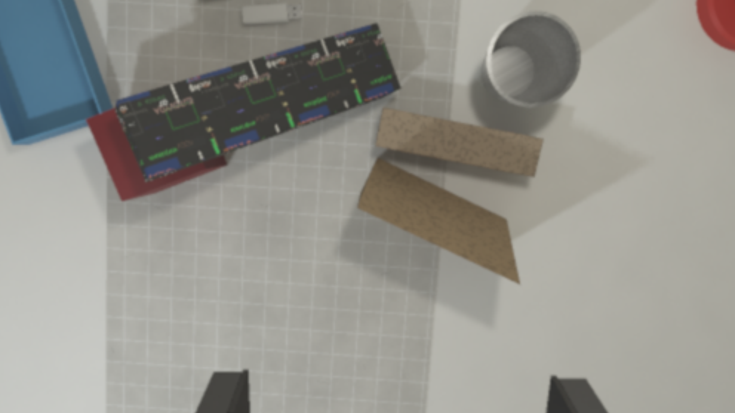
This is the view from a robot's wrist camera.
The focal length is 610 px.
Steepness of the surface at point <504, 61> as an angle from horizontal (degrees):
0
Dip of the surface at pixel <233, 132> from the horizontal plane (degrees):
26
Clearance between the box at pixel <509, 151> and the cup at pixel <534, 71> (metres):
0.024
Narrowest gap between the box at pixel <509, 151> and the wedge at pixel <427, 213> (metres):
0.010
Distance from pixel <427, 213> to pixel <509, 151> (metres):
0.094
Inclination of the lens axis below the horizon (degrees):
84
